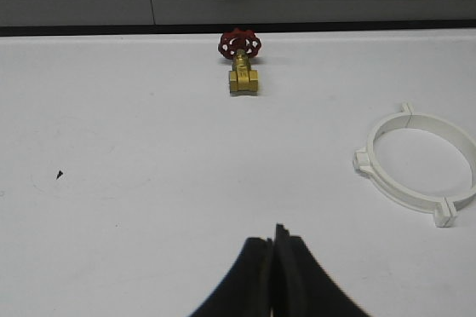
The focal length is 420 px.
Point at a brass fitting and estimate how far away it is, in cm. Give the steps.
Location: (243, 78)
Endpoints: (232, 70), (255, 70)
Size in the image = 255 - 232 = 23 px
True size ~ 2.6 cm
Distance from the camera = focal length * true size / size in the image = 420 * 2.6 / 23 = 47.5 cm
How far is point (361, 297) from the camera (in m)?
0.350
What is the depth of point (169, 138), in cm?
44.7
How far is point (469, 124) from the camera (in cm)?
48.4
